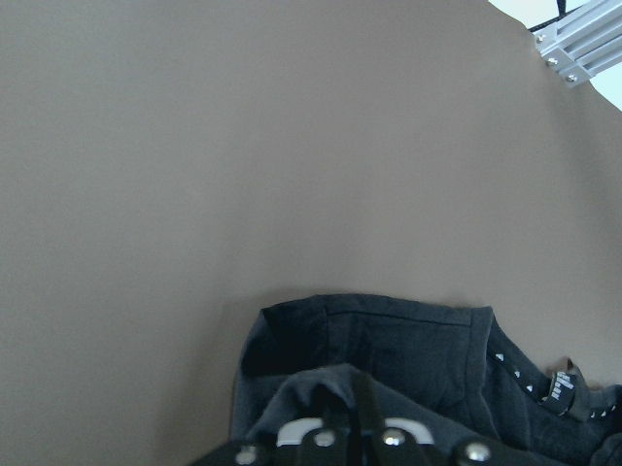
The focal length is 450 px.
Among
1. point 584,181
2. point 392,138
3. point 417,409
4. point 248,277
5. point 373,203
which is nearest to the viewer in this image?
point 417,409

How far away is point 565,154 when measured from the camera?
46.6 centimetres

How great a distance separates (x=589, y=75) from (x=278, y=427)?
50.6 cm

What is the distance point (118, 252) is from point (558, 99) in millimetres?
471

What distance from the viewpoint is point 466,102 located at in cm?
40.3

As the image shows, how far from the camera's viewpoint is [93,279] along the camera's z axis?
0.21 m

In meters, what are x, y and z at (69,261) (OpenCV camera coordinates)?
(-0.111, 0.012, 0.208)

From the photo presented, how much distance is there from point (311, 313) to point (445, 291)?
4.63 inches

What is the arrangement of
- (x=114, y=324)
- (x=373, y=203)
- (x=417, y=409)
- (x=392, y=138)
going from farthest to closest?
1. (x=392, y=138)
2. (x=373, y=203)
3. (x=114, y=324)
4. (x=417, y=409)

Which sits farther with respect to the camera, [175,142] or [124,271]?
[175,142]

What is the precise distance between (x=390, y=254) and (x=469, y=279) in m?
0.07

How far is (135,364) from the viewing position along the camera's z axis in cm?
21.0

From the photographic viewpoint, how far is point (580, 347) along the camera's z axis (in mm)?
377

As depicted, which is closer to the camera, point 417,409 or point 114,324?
point 417,409

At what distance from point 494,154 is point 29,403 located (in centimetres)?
38.1

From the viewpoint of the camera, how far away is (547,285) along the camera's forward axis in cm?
38.3

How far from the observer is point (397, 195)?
0.33m

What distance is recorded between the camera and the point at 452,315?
0.958 feet

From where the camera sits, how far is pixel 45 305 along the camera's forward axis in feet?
0.65

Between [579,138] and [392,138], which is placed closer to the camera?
[392,138]

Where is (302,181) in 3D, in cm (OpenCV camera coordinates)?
(-0.5, -3.4, 28.9)

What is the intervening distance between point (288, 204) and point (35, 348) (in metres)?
0.15

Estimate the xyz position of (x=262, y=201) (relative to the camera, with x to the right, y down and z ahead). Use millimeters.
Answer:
(-29, -20, 269)
